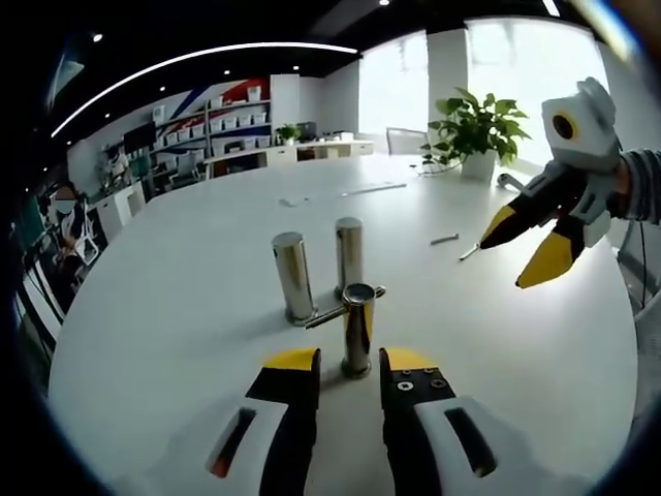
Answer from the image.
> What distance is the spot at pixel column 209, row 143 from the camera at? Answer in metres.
The depth is 3.534 m.
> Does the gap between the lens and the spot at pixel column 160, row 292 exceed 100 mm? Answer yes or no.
yes
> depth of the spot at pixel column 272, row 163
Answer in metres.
The depth is 2.441 m.
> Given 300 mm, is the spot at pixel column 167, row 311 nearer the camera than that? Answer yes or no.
yes
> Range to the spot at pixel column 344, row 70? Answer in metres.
Roughly 3.661 m from the viewpoint.
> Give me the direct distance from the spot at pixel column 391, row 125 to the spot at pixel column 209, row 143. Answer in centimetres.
I get 367.0 cm.
